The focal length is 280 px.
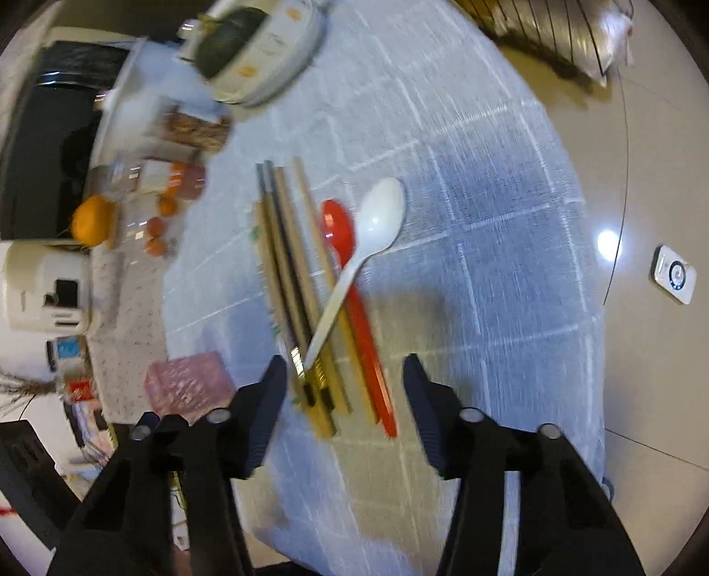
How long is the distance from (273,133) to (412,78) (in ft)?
0.521

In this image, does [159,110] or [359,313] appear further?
[159,110]

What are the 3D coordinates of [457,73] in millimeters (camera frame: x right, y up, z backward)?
(77, 158, -151)

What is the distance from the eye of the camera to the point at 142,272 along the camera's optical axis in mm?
561

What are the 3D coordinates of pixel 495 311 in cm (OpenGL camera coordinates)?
(8.4, -1.4, -15.3)

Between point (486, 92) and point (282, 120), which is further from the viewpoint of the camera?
point (282, 120)

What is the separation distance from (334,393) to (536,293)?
0.166 meters

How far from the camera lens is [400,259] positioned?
0.188m

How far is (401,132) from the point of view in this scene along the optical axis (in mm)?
181

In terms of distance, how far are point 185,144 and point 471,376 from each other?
40.7 centimetres

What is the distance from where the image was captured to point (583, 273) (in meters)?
0.121

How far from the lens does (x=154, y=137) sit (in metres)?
0.256

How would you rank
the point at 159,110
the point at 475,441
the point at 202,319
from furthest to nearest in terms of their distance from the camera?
the point at 202,319 → the point at 159,110 → the point at 475,441

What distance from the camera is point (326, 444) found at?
22.9 cm

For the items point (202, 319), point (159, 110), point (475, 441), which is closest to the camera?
point (475, 441)

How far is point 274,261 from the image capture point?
0.840 ft

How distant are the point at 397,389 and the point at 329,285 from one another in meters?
0.095

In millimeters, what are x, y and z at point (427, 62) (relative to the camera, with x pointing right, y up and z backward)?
(59, 178, -163)

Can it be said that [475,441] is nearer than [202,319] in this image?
Yes

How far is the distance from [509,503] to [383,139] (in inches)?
11.35

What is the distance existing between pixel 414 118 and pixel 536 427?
22.6 cm

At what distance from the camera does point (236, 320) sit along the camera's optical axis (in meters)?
0.298

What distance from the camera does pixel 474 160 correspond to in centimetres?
15.5
